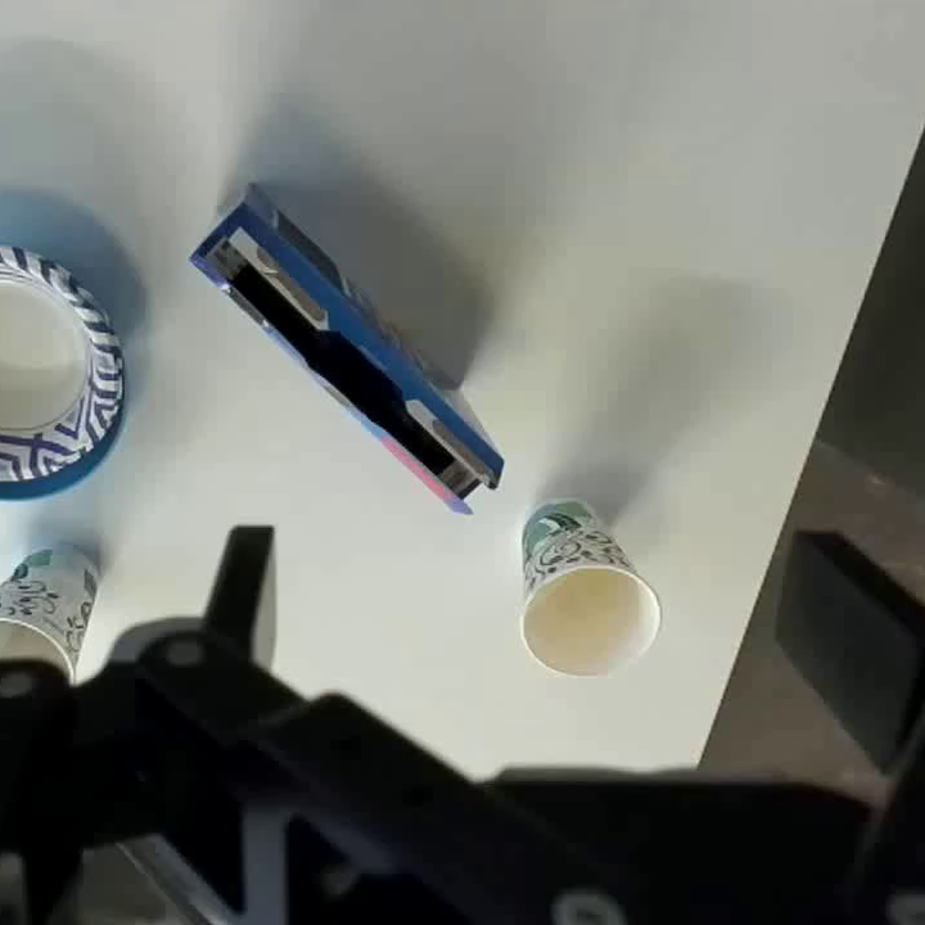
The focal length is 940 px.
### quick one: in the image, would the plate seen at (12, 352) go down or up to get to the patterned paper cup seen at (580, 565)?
Down.

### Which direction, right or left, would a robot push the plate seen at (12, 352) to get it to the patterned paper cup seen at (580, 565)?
Right.

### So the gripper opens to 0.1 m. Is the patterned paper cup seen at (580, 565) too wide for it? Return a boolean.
False

